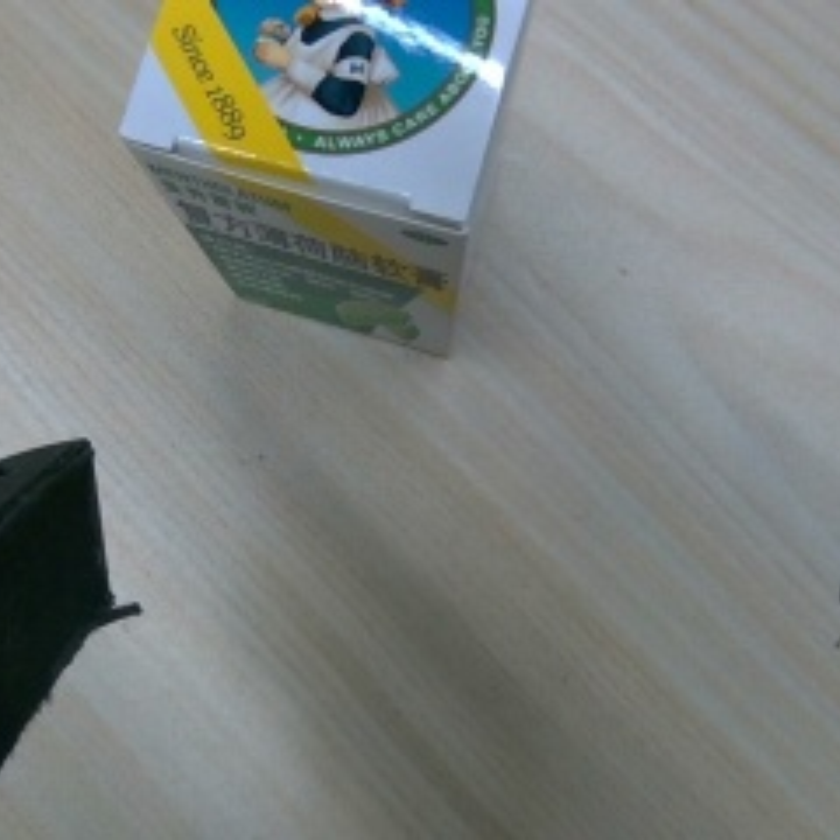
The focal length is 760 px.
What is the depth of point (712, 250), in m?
0.16
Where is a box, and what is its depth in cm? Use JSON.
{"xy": [309, 117], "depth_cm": 9.4}
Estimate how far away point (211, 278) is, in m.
0.16
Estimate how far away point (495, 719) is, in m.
0.14
